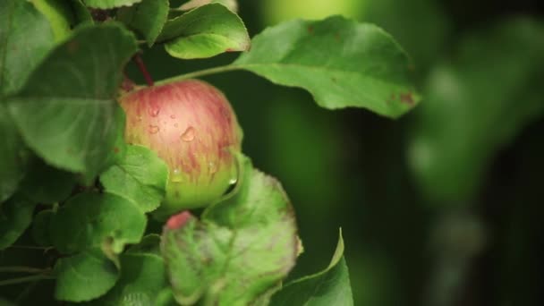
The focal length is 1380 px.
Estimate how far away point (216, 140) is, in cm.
59.8
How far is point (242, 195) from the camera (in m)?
0.513
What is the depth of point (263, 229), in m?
0.514
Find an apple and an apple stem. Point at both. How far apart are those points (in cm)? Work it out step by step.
Apple: at (186, 139), depth ≈ 58.7 cm
Apple stem: at (143, 70), depth ≈ 60.2 cm
Gap in the image plane ≈ 3.6 cm
Depth gap = 60.2 - 58.7 = 1.5 cm
Distance = sqrt(gap in the image plane^2 + depth gap^2) = sqrt(3.6^2 + 1.5^2) = 3.9 cm
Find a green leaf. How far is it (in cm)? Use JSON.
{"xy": [335, 64], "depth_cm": 62.7}
